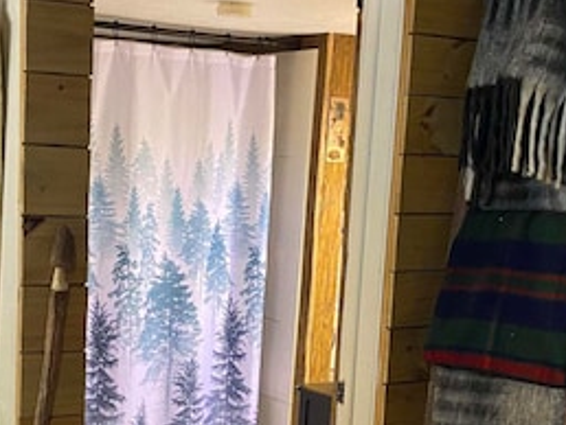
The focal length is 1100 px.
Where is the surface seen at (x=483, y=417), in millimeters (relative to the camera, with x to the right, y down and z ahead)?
(462, 473, 2523)

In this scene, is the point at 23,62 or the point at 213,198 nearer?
the point at 23,62

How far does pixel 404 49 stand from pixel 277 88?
1.72 metres

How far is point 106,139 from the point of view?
12.9ft

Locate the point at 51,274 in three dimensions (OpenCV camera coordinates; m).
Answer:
(-0.47, 0.13, 2.19)

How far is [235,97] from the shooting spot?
4.22 meters

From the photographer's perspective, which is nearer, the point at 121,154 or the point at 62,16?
the point at 62,16

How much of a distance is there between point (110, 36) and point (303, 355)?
137cm

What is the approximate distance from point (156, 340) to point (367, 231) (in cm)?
157

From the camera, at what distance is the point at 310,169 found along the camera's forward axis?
4155 millimetres

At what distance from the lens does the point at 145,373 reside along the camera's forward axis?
4.05m

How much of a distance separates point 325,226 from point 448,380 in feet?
5.44

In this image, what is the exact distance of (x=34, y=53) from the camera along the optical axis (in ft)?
7.07

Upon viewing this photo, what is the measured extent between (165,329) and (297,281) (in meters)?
0.54

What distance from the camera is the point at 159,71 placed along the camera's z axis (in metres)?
4.04

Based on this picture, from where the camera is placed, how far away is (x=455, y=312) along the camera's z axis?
250 centimetres

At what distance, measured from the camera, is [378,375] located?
265 cm

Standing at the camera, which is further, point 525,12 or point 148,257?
point 148,257

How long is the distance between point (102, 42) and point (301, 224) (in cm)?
100

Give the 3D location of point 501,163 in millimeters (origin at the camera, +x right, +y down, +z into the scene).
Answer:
(484, -106, 2504)

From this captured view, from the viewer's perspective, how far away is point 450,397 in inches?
100
